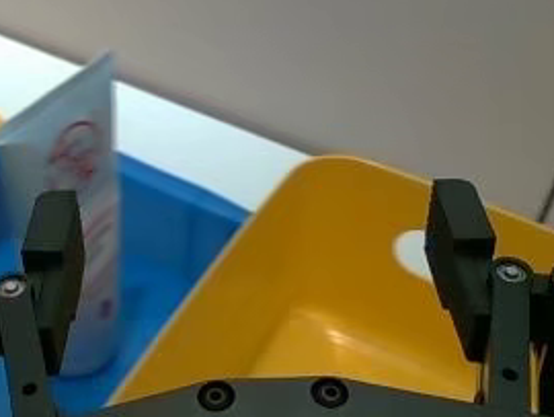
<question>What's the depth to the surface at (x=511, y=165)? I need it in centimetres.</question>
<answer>55.6 centimetres.</answer>
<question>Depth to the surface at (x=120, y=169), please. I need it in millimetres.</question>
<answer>469 millimetres.</answer>
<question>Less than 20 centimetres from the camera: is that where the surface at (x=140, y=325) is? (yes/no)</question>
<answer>No.</answer>
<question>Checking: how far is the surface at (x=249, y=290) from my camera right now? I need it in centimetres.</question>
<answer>39.8 centimetres.</answer>
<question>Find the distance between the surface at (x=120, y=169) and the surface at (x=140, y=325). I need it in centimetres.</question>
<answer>9.2 centimetres.</answer>
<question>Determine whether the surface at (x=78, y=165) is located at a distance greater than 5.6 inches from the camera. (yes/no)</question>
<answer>Yes.</answer>
